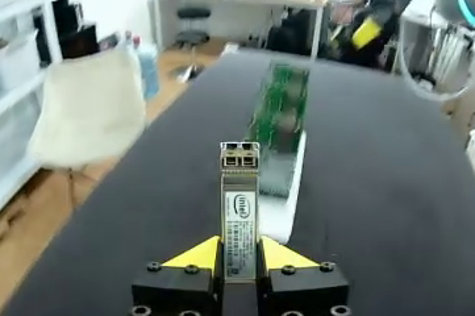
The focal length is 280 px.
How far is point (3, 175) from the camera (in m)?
1.129
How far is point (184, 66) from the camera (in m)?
2.621
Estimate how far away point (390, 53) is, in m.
2.501
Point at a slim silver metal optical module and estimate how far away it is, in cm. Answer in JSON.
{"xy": [240, 156], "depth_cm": 11.2}
